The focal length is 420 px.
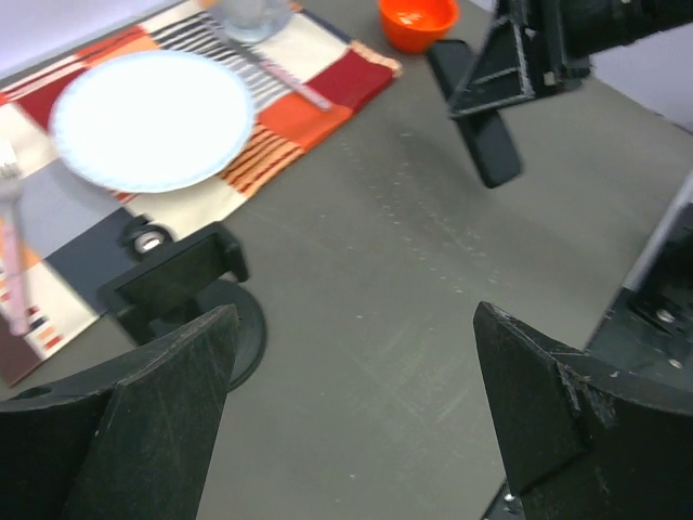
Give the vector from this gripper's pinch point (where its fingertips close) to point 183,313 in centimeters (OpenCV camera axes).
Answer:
(-12.4, 1.9, 15.8)

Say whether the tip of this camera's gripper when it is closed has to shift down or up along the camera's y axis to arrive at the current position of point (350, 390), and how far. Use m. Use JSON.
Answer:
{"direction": "down", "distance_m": 0.099}

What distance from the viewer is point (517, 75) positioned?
13.33 inches

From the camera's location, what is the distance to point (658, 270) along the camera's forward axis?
1.577ft

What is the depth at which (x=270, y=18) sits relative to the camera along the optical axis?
22.51 inches

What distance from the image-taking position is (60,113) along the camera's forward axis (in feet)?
1.447

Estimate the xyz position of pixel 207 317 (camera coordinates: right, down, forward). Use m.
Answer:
(-0.043, 0.017, 0.125)

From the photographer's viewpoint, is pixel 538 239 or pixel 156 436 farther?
pixel 538 239

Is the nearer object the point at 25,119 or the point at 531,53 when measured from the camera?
the point at 531,53

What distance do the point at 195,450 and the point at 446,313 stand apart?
35.1 cm

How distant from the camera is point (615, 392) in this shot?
0.075m

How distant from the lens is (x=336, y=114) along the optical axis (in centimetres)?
53.1

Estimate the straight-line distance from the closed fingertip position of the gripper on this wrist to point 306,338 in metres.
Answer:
0.263

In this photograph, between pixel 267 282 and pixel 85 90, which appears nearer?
pixel 267 282

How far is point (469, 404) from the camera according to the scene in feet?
1.288

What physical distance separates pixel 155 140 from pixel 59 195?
0.114m

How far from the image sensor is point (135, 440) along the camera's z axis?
0.265ft

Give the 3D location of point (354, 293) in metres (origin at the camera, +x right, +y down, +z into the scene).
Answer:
(0.003, 0.033, 0.431)

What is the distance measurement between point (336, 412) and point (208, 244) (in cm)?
21.4

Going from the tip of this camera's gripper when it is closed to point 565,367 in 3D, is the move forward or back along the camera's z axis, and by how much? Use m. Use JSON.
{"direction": "back", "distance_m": 0.061}

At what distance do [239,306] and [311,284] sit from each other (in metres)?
0.074

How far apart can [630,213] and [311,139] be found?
0.410 metres

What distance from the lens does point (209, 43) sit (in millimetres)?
568

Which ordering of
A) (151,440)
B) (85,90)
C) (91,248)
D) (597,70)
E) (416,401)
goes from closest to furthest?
(151,440), (416,401), (91,248), (85,90), (597,70)

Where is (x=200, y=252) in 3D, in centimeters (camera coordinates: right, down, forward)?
(-8.1, -0.4, 22.7)

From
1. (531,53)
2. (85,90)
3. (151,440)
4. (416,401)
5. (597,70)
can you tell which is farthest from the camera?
(597,70)

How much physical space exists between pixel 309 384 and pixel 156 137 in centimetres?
32.0
